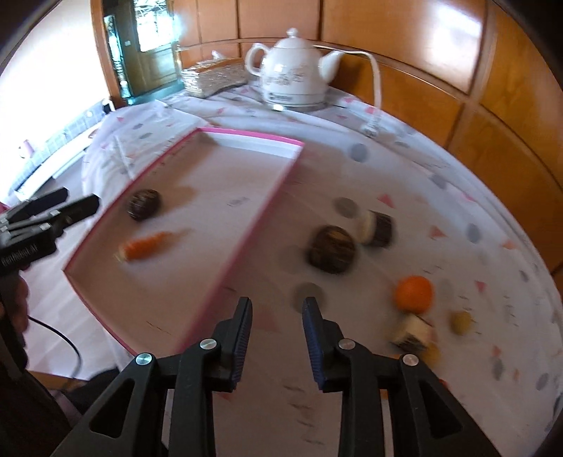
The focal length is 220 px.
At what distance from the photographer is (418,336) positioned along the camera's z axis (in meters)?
0.136

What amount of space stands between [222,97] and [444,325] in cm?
64.2

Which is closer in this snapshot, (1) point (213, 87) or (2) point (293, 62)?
(2) point (293, 62)

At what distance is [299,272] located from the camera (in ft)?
0.640

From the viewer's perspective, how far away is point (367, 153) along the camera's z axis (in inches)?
11.09

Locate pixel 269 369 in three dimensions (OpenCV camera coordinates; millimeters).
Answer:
(-6, 97, 148)

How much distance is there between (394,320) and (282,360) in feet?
0.356

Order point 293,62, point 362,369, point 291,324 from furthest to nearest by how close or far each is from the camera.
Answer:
1. point 293,62
2. point 291,324
3. point 362,369

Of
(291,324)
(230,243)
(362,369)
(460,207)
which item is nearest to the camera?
(362,369)

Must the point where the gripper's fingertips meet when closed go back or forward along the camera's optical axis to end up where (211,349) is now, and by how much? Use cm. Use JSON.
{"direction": "back", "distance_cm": 5.7}

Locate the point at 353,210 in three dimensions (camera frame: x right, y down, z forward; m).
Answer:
(0.089, -0.041, 0.237)

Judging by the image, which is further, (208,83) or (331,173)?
(208,83)

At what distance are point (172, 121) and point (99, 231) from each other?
340 mm

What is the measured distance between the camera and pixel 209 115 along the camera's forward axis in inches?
15.69

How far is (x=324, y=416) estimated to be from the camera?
0.126 meters

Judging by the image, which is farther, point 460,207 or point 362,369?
point 460,207

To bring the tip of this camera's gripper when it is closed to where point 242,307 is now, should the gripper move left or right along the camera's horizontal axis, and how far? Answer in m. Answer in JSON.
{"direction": "left", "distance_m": 0.018}

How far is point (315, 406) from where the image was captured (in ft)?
0.431

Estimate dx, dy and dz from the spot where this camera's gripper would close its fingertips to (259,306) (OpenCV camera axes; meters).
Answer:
(-0.016, 0.015, 0.048)

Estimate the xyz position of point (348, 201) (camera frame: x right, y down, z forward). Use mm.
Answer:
(85, -52, 244)

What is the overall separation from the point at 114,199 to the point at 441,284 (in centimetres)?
40.2

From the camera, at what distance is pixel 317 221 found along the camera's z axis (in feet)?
0.742

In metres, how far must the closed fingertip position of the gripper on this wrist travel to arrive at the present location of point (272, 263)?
0.073

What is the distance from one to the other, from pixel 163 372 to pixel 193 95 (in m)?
0.700

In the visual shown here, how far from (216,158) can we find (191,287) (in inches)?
7.75

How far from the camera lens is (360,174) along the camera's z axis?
273 mm

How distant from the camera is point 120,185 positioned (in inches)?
10.73
